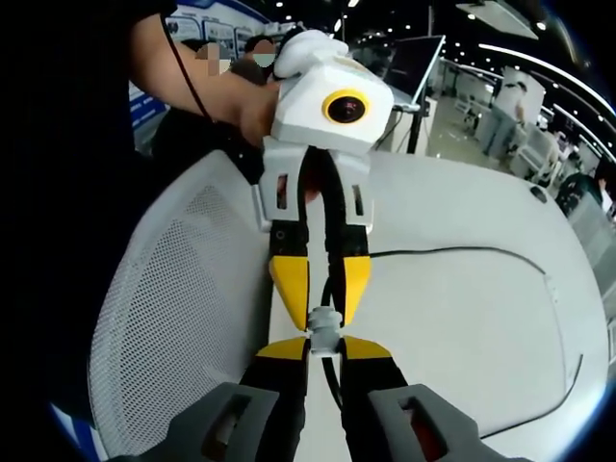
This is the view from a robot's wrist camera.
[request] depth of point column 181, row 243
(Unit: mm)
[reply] around 194 mm
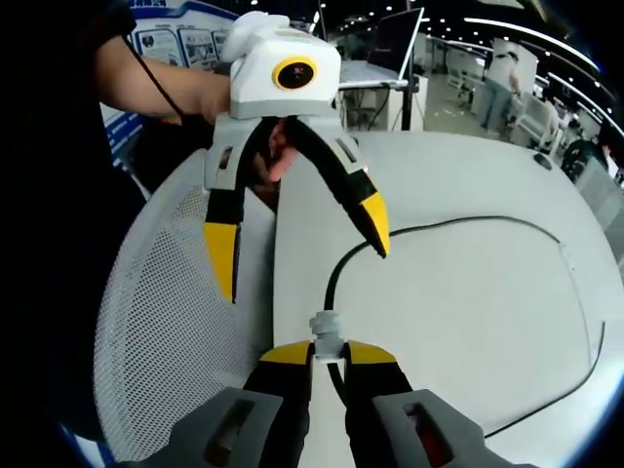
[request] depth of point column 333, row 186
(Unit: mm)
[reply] around 151 mm
